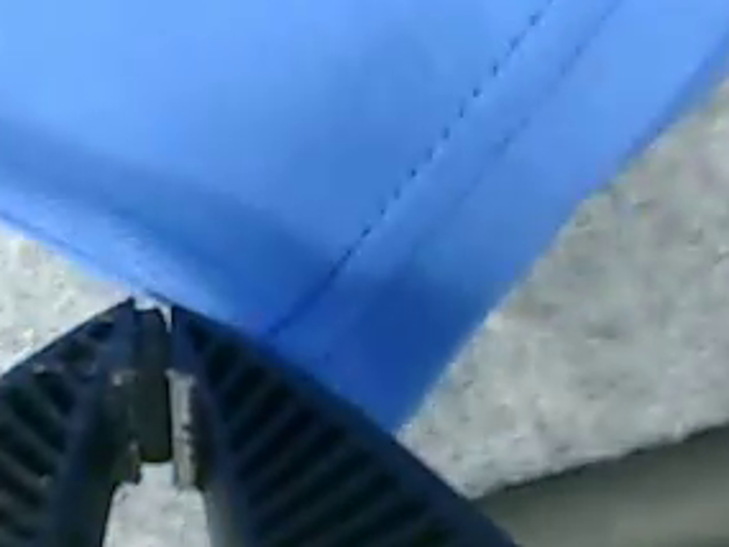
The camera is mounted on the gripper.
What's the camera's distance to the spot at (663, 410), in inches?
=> 7.0 in.
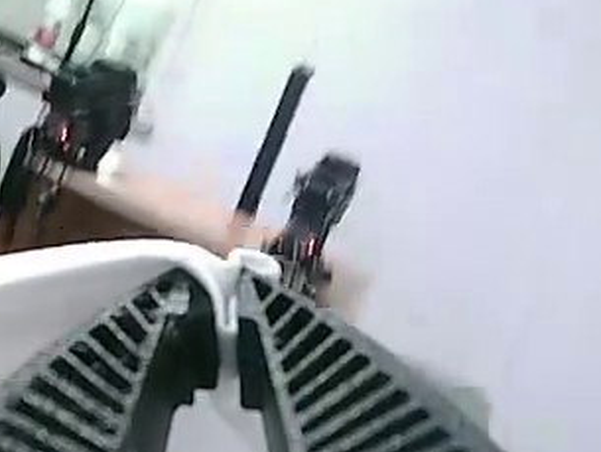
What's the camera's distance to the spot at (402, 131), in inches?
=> 82.6 in.
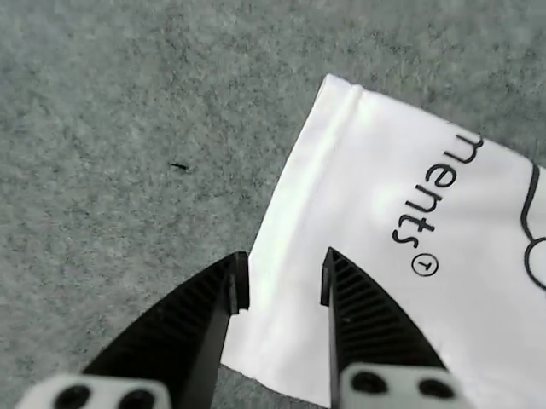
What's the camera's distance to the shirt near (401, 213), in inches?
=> 7.0 in.
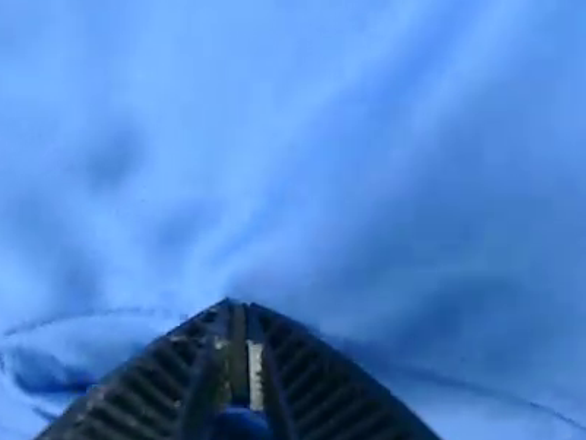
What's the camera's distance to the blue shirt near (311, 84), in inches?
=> 4.1 in.
